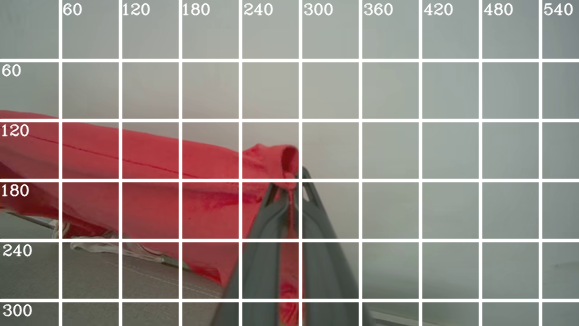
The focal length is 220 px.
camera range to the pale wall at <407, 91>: 8.2in
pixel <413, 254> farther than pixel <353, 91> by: 5.0in
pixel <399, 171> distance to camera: 10.3in
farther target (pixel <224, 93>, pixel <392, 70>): Pixel <224, 93>
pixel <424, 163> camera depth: 9.8in
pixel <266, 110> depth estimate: 9.7in
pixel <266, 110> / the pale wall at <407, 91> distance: 5.7in
